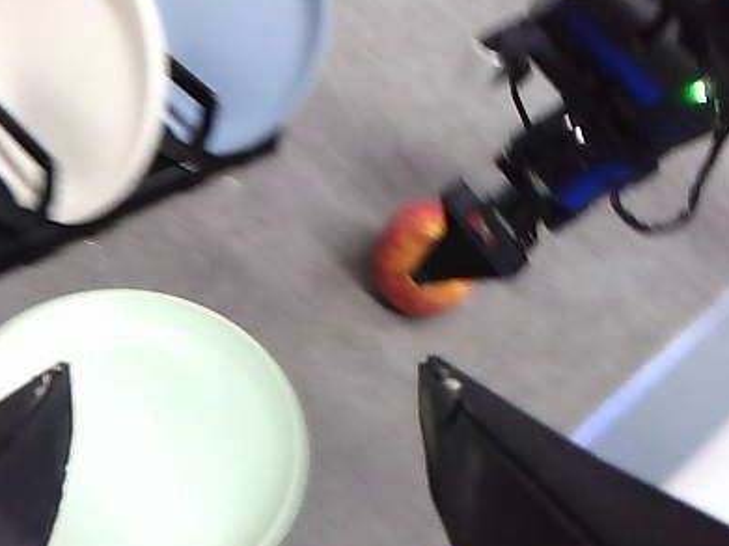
Before approaching the plate at x=185, y=481, the arm must first move 1.4 inches left and 9.3 inches down.
Relative to the camera, the plate at x=185, y=481 sits at a depth of 18.8 inches.
